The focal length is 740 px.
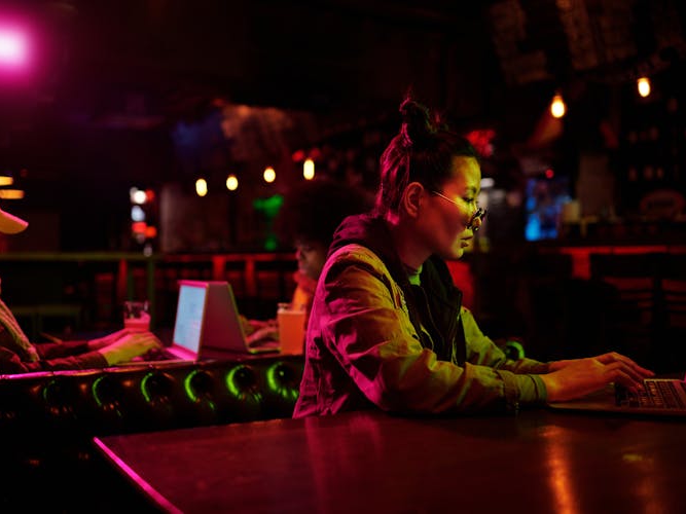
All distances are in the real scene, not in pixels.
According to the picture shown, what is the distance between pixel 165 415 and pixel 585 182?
33.9ft

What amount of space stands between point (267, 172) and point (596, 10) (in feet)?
19.3

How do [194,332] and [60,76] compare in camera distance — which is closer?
[194,332]

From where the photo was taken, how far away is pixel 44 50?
22.4 feet

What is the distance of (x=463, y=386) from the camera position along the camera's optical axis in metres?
1.44

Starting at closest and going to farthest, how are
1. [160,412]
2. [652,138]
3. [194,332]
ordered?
[160,412] → [194,332] → [652,138]

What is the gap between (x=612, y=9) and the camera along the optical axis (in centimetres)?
756

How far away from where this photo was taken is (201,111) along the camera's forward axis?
12.7 meters

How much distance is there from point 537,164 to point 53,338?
1000 centimetres

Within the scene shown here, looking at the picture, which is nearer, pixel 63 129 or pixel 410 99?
pixel 410 99

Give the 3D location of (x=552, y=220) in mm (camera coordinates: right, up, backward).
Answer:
(3390, 590, -12090)

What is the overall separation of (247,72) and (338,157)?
15.2ft

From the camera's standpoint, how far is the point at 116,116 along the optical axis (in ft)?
40.2

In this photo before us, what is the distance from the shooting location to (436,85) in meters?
9.31

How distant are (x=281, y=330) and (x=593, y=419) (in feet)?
5.24

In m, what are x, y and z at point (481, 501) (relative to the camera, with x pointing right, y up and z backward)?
(0.17, -0.30, -0.91)

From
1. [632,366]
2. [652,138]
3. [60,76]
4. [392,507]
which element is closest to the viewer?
[392,507]

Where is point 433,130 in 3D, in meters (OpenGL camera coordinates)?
(0.22, 0.31, -1.79)

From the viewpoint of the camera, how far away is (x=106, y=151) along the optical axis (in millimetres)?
14715

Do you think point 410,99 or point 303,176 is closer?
point 410,99

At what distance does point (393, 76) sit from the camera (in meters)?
8.99

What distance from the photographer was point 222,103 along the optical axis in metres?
11.1

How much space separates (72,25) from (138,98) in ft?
15.0
